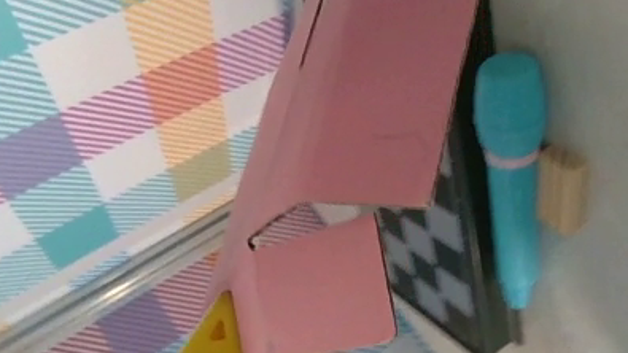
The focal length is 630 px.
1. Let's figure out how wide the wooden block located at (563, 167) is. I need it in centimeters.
3.1 centimetres
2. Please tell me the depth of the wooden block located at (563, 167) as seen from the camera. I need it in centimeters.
41.0 centimetres
